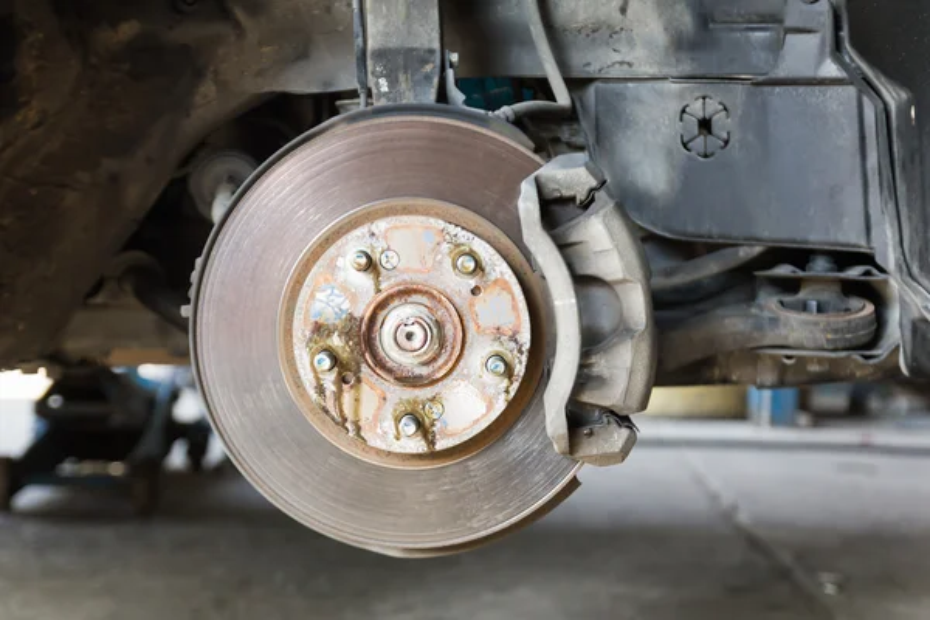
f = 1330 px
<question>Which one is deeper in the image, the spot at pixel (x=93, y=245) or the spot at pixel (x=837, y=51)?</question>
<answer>the spot at pixel (x=93, y=245)</answer>
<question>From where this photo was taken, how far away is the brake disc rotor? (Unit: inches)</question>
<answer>32.6 inches</answer>
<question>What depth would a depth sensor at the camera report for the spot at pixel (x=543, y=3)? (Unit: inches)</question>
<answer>37.4 inches</answer>
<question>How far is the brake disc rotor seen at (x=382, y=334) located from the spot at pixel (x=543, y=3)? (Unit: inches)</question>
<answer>11.2 inches</answer>
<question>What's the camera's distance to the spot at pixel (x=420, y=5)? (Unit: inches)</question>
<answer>34.0 inches</answer>
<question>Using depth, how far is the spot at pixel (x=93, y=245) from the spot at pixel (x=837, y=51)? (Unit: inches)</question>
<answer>22.9 inches</answer>
